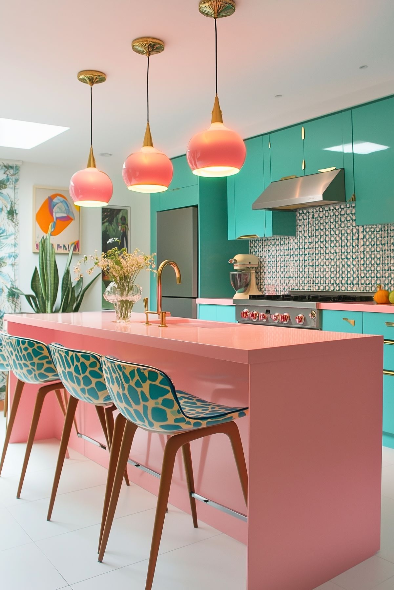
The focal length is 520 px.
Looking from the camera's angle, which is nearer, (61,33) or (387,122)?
(61,33)

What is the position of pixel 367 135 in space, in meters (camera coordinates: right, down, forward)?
(1.25, -1.17, 3.82)

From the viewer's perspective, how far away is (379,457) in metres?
2.13

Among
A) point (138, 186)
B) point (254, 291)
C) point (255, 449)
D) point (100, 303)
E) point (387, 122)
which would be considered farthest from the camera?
point (100, 303)

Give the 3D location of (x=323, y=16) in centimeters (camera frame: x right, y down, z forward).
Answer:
(64, -142, 263)

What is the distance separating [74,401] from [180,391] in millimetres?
567

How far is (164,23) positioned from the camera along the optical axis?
2705mm

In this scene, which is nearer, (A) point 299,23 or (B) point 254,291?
(A) point 299,23

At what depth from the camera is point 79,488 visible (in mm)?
2799

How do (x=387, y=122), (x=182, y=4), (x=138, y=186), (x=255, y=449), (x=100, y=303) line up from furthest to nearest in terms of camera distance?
(x=100, y=303)
(x=387, y=122)
(x=138, y=186)
(x=182, y=4)
(x=255, y=449)

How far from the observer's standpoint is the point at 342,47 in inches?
118

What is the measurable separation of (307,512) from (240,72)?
2.66 meters

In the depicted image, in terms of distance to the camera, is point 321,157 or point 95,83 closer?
point 95,83

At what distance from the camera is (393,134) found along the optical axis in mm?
3631

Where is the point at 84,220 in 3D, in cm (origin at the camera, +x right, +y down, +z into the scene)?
(-130, -86, 599)

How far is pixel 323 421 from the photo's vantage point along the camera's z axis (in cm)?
192

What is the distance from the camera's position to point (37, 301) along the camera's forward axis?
5.34m

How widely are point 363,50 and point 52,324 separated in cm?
240

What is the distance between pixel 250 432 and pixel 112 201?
489 cm

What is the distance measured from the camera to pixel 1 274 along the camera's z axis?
17.8 ft

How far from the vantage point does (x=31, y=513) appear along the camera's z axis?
8.18 feet

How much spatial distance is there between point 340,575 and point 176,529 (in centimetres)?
73

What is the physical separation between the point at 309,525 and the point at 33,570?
1.06 metres
